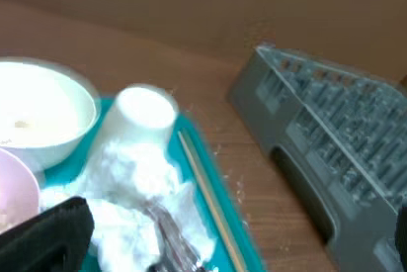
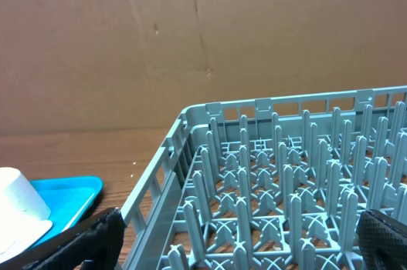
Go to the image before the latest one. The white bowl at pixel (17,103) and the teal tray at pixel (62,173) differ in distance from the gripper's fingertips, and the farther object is the white bowl.
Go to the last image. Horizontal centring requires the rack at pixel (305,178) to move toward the left.
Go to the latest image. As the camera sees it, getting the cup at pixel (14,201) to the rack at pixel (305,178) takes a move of 15.5 in right, 1.0 in up and 1.4 in forward.
